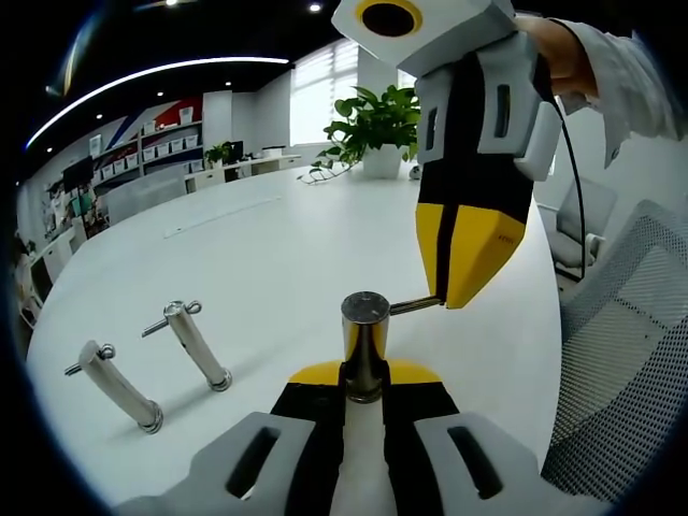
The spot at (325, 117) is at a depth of 295.2 centimetres.
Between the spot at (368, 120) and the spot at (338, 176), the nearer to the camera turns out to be the spot at (368, 120).
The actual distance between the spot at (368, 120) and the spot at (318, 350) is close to 70.7 centimetres.
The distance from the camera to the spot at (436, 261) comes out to 10.9 centimetres.
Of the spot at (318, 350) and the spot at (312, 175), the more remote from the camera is the spot at (312, 175).
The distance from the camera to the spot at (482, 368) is 12.4 centimetres.
